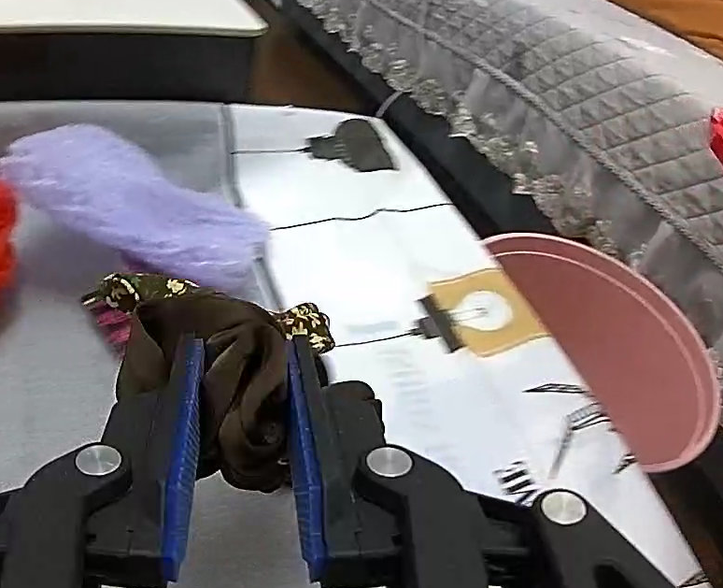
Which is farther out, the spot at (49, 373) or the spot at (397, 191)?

spot at (397, 191)

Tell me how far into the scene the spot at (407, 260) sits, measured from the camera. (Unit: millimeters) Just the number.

348

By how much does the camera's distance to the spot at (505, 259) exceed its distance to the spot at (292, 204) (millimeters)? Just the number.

132

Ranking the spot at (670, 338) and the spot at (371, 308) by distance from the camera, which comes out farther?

spot at (670, 338)

